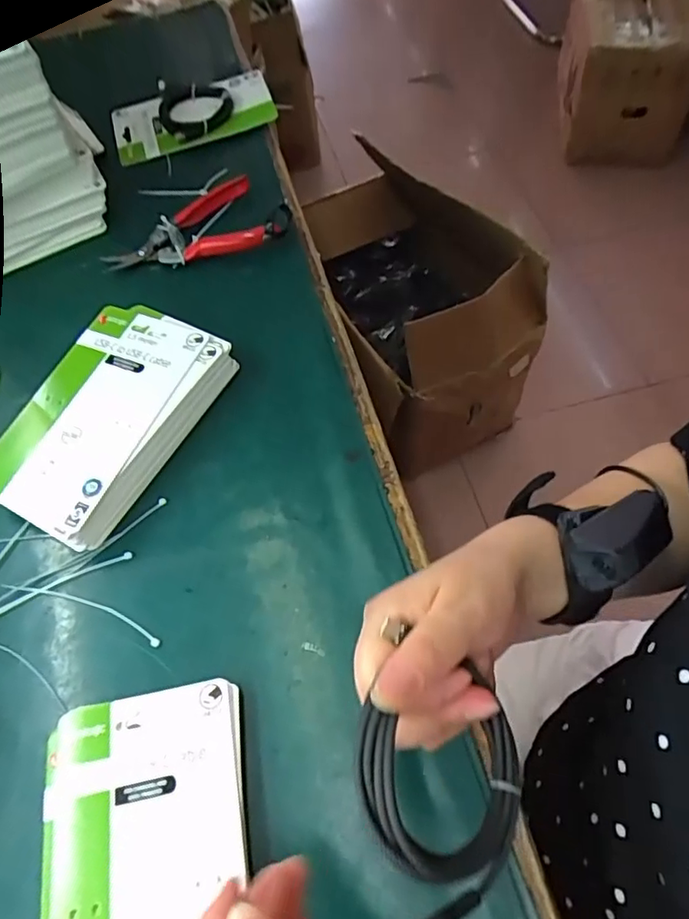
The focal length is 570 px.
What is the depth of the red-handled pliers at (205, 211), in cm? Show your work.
Edges: (101, 261), (249, 187)
Real span across the line of sight ≈ 15.7 cm
Span in pixels = √((249 - 101)² + (261 - 187)²) = 165 px
Depth = focal length · real span / span in pixels = 570 · 15.7 / 165 = 54.2 cm
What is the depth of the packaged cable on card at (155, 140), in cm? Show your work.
Edges: (114, 139), (270, 93)
Real span across the line of sight ≈ 17.6 cm
Span in pixels = √((270 - 114)² + (139 - 93)²) = 163 px
Depth = focal length · real span / span in pixels = 570 · 17.6 / 163 = 61.5 cm
